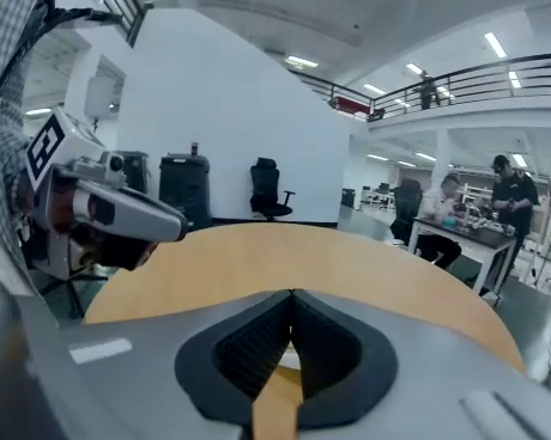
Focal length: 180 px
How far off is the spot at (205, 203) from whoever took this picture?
Looks like 204.5 centimetres.
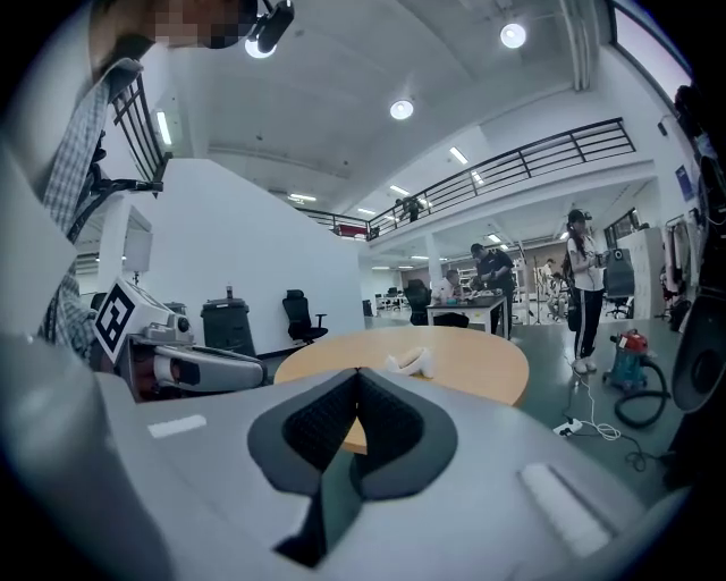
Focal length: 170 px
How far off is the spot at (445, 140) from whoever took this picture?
Looks like 339.6 centimetres.
